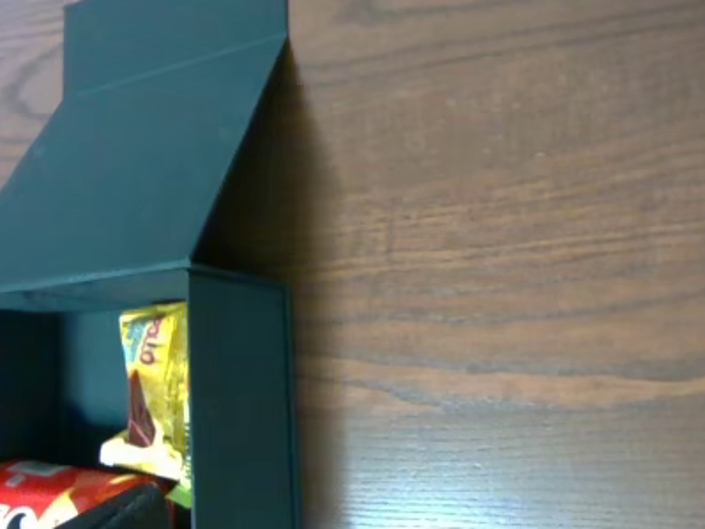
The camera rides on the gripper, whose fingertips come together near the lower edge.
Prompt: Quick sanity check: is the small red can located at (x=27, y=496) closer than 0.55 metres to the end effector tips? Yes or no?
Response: yes

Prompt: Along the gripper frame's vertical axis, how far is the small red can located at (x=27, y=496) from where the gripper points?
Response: 0.157 metres down

